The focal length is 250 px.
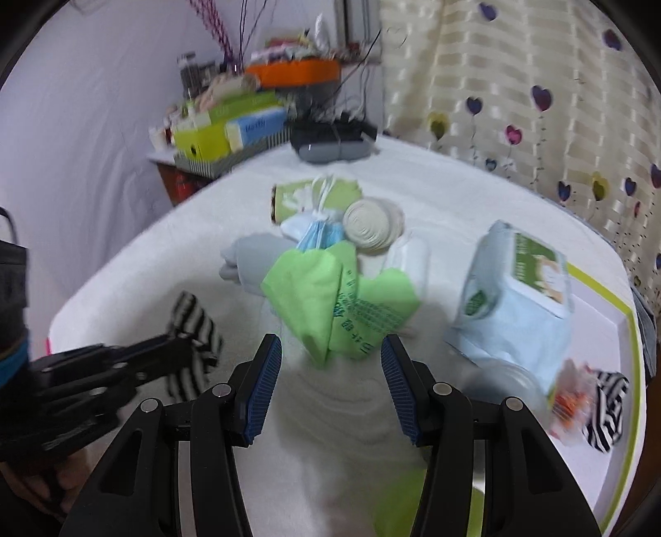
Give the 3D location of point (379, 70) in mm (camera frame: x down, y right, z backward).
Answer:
(-619, 154, -565)

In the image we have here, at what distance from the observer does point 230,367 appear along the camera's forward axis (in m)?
0.184

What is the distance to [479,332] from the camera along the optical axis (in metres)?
0.142

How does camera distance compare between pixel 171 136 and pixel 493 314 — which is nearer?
pixel 493 314

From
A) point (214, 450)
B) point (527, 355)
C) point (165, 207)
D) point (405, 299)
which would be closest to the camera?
point (214, 450)

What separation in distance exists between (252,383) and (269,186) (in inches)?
13.75

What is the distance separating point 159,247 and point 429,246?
0.342 meters

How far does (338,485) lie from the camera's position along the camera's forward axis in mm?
123

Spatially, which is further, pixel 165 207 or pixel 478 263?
pixel 165 207

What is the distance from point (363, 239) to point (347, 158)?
0.271 metres

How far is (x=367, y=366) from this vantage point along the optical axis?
7.11 inches

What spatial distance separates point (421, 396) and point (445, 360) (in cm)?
12.3

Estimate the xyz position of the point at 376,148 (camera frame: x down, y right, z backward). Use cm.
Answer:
(-25.8, 9.8, -46.2)

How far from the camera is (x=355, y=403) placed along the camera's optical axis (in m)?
0.162

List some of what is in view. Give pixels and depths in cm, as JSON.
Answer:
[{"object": "blue mask", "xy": [320, 235], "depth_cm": 18.2}, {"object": "pale blue wipes pack", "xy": [516, 298], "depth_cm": 13.3}, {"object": "green bag", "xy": [330, 298], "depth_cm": 17.9}, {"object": "tabletop", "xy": [454, 193], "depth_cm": 33.7}, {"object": "rolled cream cloth", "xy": [372, 225], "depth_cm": 20.7}]

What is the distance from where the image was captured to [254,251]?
0.676ft

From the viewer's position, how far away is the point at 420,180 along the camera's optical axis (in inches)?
14.38

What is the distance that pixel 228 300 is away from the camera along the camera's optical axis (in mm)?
230
